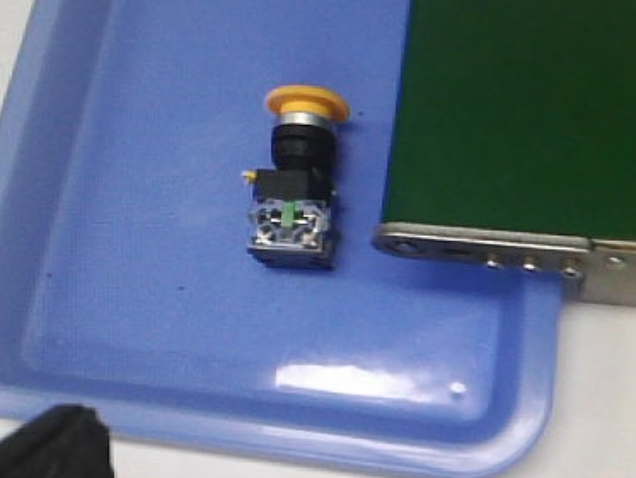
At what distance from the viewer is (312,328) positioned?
36.9 centimetres

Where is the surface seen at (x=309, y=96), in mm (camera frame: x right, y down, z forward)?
(-3, -63, 373)

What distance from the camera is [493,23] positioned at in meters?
0.331

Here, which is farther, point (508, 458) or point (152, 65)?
point (152, 65)

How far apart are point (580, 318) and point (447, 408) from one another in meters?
0.068

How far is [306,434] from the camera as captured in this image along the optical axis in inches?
12.97

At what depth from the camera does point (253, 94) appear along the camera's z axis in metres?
0.417

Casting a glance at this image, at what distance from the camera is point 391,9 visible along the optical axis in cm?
41.7

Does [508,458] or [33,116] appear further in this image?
[33,116]

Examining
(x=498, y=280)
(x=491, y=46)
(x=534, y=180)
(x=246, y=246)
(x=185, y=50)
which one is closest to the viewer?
(x=534, y=180)

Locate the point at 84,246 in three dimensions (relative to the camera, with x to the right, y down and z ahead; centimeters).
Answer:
(-10.9, 0.4, 40.8)

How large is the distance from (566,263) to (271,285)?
0.139 m

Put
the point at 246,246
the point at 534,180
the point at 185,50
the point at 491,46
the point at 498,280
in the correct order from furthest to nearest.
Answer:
the point at 185,50
the point at 246,246
the point at 498,280
the point at 491,46
the point at 534,180

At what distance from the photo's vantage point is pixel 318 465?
34.7cm

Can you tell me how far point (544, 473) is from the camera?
32.7 centimetres

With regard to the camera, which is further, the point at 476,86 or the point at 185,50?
the point at 185,50

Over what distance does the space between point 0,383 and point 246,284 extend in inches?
4.26

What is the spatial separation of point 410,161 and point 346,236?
0.071 m

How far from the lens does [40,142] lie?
413 millimetres

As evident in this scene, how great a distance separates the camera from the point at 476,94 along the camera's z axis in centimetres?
32.2

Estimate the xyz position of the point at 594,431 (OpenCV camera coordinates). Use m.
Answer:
(0.112, 0.078, 0.328)

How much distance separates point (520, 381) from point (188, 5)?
0.259 m

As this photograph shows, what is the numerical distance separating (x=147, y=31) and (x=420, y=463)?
10.28 inches
